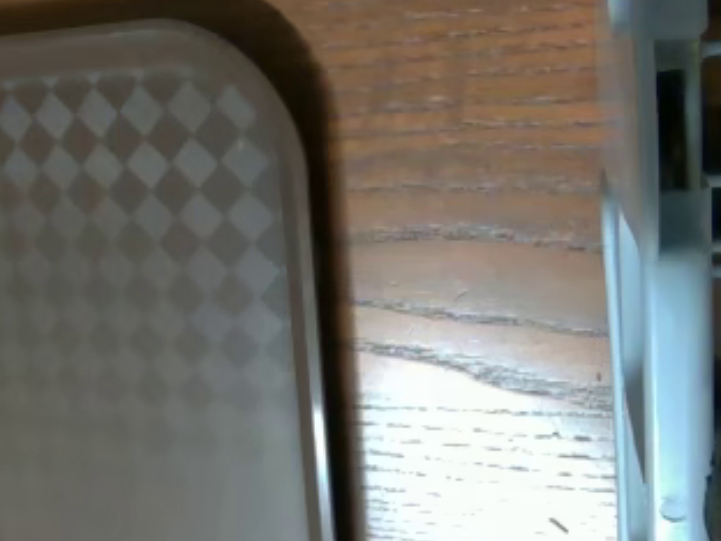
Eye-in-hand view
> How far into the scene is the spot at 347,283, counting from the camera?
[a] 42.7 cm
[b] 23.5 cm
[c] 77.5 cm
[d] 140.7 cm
b
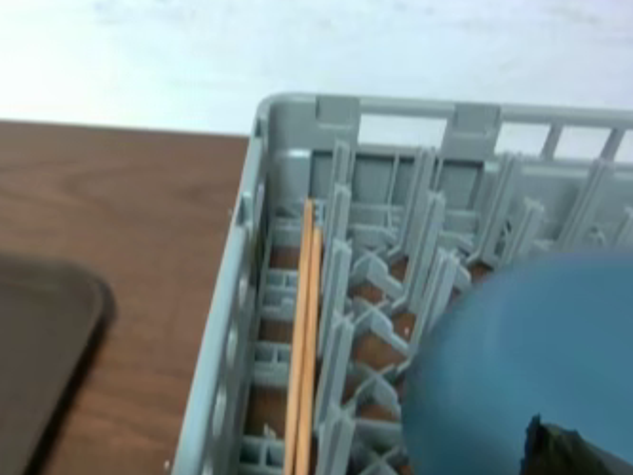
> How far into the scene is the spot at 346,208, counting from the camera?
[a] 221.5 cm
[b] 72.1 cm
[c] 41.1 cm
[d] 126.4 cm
c
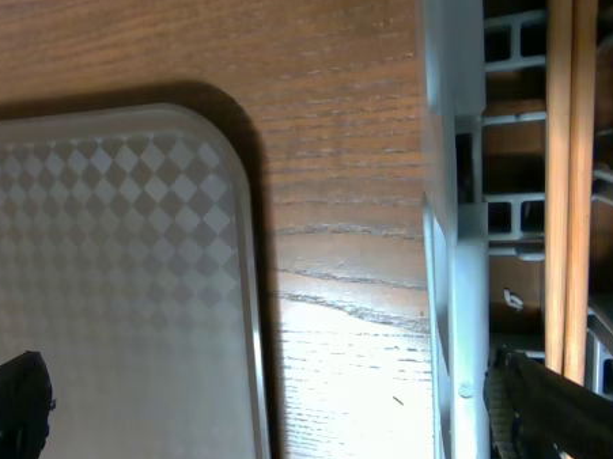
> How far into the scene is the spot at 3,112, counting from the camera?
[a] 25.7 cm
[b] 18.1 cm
a
